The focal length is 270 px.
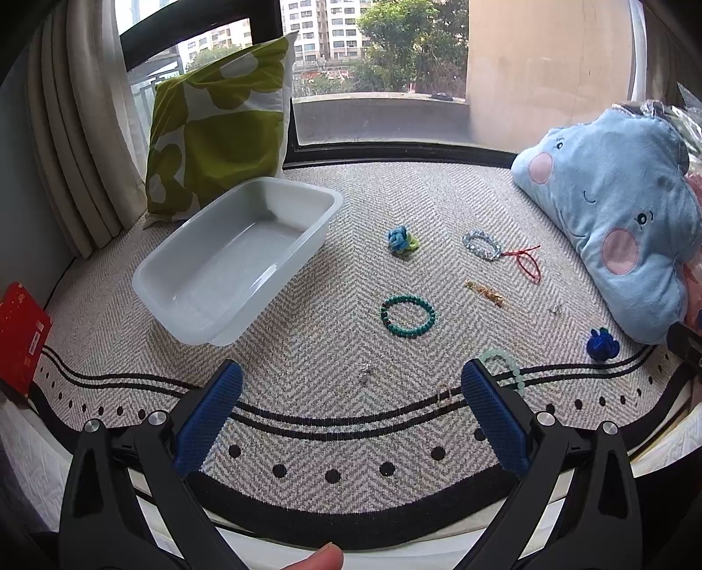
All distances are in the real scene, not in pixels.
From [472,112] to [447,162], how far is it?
172mm

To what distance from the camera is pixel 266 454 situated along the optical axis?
0.215 meters

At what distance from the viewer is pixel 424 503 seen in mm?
175

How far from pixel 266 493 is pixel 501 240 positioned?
47.2 centimetres

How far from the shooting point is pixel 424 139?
0.615 meters

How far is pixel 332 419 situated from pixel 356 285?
172 mm

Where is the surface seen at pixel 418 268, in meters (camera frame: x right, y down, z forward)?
(0.094, -0.024, 0.363)

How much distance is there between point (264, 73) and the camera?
371 mm

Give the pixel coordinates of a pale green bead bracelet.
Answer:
[505, 366]

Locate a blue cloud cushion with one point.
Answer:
(614, 229)

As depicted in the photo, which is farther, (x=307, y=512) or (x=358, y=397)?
(x=358, y=397)

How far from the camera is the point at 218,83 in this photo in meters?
0.351

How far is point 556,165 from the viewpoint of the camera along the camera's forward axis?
0.361 m

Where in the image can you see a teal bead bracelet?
[409, 315]

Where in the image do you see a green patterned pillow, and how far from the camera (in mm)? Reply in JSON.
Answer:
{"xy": [219, 127], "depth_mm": 391}

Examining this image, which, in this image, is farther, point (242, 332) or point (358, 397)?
point (242, 332)

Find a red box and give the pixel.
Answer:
[19,334]

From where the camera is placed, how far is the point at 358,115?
0.575 metres

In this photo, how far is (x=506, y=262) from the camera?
36.2 centimetres

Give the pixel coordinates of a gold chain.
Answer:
(486,294)

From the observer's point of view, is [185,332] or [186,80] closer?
[185,332]

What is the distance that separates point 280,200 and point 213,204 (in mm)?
113

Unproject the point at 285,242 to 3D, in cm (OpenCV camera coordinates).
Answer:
(-10.1, -6.7, 41.1)
